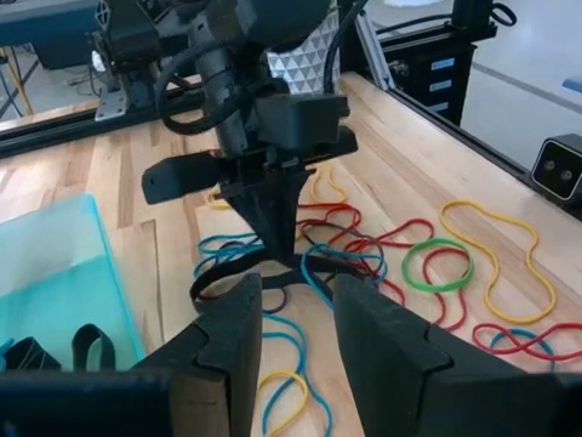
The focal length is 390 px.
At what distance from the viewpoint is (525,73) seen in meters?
2.29

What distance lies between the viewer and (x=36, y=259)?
35.4 centimetres

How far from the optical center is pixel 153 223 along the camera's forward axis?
413 millimetres

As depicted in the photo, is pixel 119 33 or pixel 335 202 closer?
pixel 335 202

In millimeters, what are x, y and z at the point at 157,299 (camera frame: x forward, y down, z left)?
(329, 69, 116)

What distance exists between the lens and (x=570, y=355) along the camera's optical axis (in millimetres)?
256

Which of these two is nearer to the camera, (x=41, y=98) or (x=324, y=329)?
(x=324, y=329)

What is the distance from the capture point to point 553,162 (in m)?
0.36

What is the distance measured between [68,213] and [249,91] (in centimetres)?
20.2

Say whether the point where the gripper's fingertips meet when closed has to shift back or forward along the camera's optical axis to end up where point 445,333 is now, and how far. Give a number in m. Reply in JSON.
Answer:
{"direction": "back", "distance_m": 0.037}

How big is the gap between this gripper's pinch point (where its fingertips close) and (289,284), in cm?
21.9

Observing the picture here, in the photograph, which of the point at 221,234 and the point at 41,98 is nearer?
the point at 221,234

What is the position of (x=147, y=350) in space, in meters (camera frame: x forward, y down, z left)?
(0.291, 0.100, 0.110)

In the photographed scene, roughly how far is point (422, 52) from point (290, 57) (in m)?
0.31

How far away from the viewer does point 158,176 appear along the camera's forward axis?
274 mm

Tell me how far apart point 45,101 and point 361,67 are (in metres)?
3.05

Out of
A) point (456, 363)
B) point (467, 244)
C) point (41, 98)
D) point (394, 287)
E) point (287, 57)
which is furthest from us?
point (41, 98)

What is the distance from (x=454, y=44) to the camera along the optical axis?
0.73 meters

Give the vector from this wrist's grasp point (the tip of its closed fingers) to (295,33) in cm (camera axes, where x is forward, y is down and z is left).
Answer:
(14.4, -13.9, 0.0)

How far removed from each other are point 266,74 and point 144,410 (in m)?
0.30

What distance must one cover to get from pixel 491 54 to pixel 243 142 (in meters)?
2.68

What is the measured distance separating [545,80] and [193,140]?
7.562 ft

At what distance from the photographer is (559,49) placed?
6.871 ft

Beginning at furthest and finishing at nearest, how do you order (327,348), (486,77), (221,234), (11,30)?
(486,77) → (11,30) → (221,234) → (327,348)

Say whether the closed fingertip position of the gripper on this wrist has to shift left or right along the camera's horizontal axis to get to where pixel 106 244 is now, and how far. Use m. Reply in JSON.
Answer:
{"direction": "left", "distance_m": 0.149}

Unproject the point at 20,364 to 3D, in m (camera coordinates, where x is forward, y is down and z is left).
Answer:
(0.267, 0.106, 0.196)

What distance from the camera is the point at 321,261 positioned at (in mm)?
327
